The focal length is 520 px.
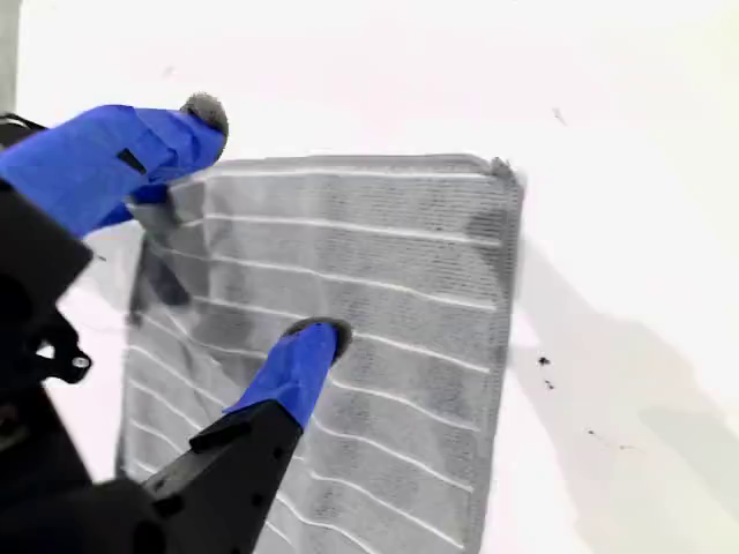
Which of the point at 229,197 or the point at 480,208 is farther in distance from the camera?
the point at 229,197

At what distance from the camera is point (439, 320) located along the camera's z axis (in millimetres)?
205

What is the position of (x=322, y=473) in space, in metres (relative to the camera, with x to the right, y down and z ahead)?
(-0.024, 0.095, 0.251)

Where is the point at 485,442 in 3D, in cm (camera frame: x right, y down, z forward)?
(4.2, 6.2, 19.5)

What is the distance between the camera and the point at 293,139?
244 millimetres

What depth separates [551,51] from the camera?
0.568 ft

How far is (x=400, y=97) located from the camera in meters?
0.21

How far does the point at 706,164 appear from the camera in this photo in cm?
15.0

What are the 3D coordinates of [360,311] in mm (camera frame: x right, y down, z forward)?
(-5, 15, 230)

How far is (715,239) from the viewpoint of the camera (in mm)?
150

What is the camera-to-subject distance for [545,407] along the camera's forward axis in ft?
0.59

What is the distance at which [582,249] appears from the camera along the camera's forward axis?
0.560ft

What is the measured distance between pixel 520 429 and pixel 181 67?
252 millimetres

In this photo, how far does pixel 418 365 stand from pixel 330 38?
5.70 inches

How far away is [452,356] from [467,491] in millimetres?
52

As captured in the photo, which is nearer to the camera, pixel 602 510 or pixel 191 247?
pixel 602 510

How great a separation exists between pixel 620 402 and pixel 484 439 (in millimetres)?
51

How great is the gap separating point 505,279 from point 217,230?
0.17m

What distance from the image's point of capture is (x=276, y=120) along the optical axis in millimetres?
250

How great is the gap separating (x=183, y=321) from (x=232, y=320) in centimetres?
5.4

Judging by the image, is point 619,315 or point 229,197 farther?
point 229,197
